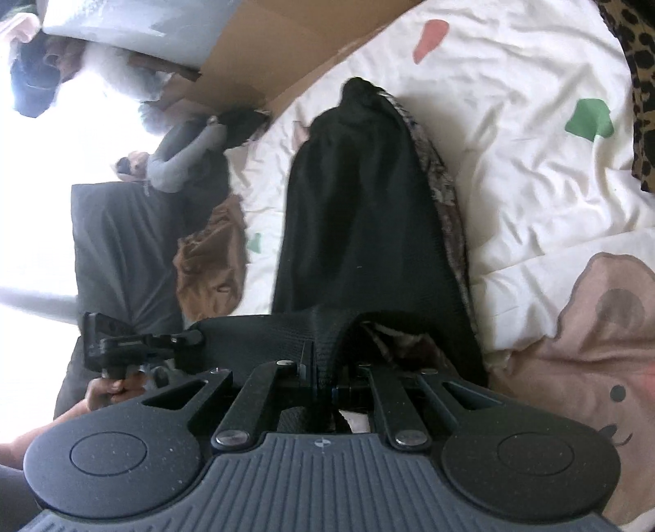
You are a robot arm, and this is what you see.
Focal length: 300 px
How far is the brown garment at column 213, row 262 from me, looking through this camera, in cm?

62.9 centimeters.

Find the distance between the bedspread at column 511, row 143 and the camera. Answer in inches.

7.7 inches.

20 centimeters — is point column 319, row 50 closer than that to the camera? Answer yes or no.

No.

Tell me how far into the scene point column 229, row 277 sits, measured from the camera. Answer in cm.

59.3 centimeters.

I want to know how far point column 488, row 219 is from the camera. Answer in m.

0.207 meters.

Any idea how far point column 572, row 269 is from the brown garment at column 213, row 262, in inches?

24.7 inches.

